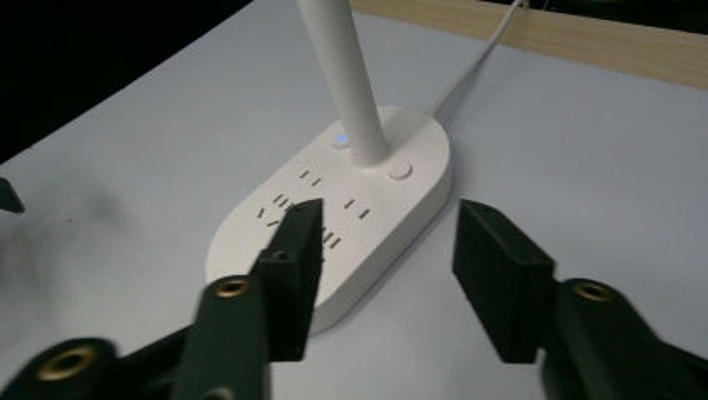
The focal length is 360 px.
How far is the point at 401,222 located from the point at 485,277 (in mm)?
119

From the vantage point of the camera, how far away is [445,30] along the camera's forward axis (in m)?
0.358

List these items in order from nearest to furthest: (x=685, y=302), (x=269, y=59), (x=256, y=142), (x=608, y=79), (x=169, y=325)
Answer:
(x=685, y=302), (x=169, y=325), (x=608, y=79), (x=256, y=142), (x=269, y=59)

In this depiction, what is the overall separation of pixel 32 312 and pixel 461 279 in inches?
13.19

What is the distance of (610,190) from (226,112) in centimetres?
33.7

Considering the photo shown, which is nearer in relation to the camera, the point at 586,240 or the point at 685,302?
the point at 685,302

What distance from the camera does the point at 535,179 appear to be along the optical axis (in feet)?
0.764

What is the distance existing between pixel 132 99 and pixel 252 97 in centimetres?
18.5

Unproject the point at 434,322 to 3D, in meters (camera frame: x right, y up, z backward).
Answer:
(0.044, -0.067, -0.196)

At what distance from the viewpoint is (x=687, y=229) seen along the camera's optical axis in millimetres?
189

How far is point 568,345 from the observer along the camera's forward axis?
0.060 meters

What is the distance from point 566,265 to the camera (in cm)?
19.5

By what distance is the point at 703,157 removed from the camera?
210 mm

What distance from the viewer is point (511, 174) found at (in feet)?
0.788

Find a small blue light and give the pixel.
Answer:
(341, 139)

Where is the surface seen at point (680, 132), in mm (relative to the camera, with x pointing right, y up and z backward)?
(203, 42, -224)

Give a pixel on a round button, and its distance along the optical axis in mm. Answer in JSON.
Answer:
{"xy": [401, 170], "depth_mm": 223}

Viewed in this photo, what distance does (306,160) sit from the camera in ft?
0.833
